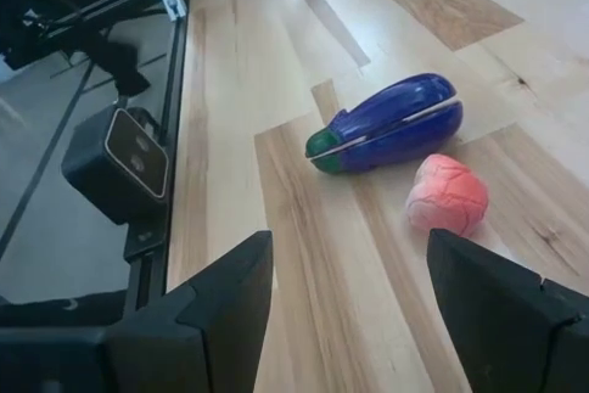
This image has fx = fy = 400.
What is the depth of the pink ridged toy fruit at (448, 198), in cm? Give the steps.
True size ≈ 2.5 cm
Opposite edges: (414, 186), (484, 211)
Apparent size = sqrt((484 - 414)^2 + (211 - 186)^2) = 74 px
Distance = focal length * true size / apparent size = 400 * 2.5 / 74 = 13.5 cm
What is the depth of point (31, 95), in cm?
318.8
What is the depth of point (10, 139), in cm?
268.9
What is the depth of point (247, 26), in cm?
37.3
